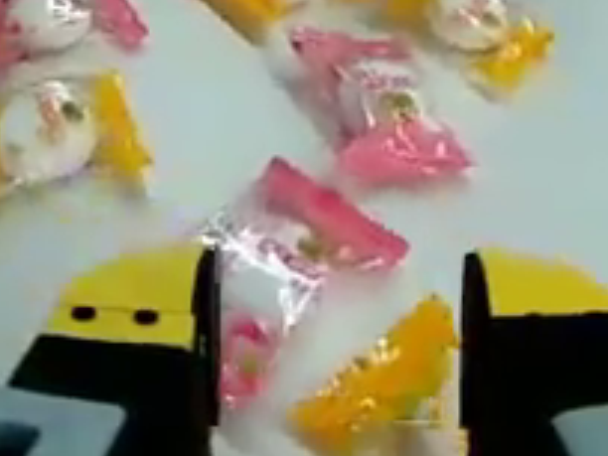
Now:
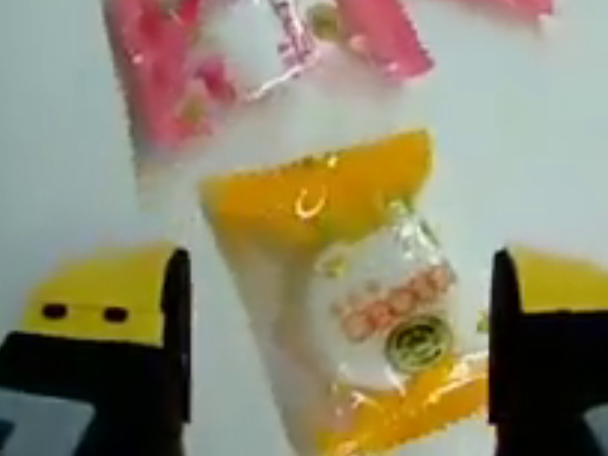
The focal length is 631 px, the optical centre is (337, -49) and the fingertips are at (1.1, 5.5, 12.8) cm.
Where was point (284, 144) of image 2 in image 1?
[326, 359]
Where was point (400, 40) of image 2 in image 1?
[373, 237]
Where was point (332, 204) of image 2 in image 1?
[398, 379]
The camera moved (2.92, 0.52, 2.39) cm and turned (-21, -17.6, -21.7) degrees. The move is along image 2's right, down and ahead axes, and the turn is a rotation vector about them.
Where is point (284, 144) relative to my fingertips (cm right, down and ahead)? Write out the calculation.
Match in image 1: (326, 359)
Lens distortion: too large to triangulate
Depth by eye: about 15.0 cm
Right of the camera: about -1.3 cm
Down from the camera: about 4.8 cm
From the fingertips = (right, down, depth) - fingertips = (-1.3, 4.8, 15.0) - (1.1, 5.5, 12.8) = (-2.4, -0.7, 2.2) cm
Is that point where the fingertips would close? no
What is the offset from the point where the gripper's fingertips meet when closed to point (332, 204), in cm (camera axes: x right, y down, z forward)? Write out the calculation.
Match in image 1: (398, 379)
Lens distortion: too large to triangulate
Depth by eye: about 13.3 cm
Right of the camera: about -0.1 cm
Down from the camera: about 5.7 cm
From the fingertips = (right, down, depth) - fingertips = (-0.1, 5.7, 13.3) - (1.1, 5.5, 12.8) = (-1.2, 0.2, 0.5) cm
Is that point where the fingertips would close? maybe
